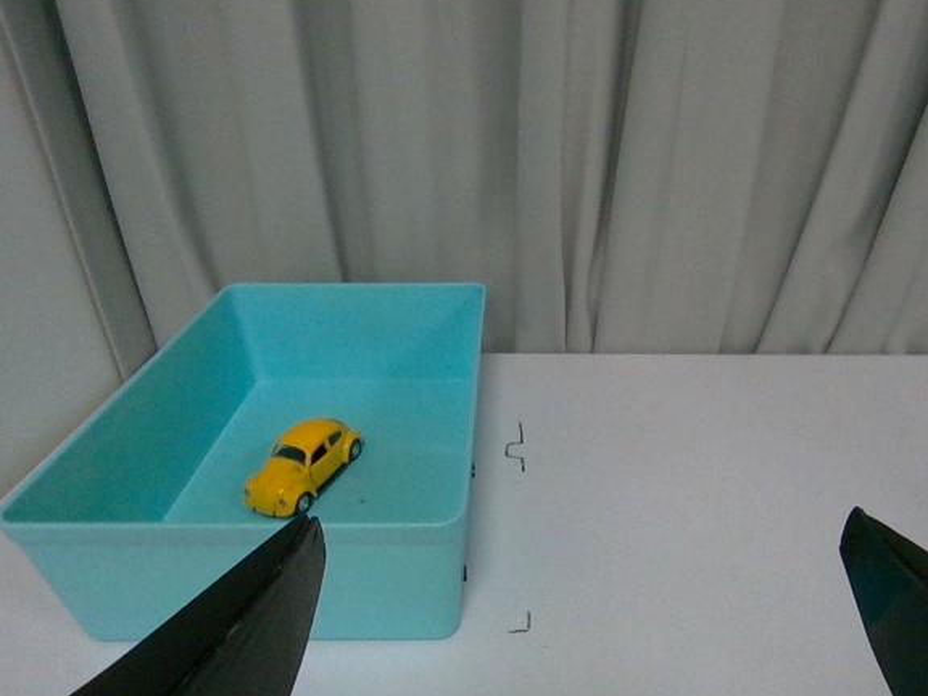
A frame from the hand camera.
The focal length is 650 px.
The longest side of the toy @ (316, 448) is approximately 8.6 centimetres.
A grasp on the toy @ (316, 448) requires a jaw opening of about 4.5 centimetres.
Out of the turquoise bin and the toy @ (316, 448), closest to the camera is the toy.
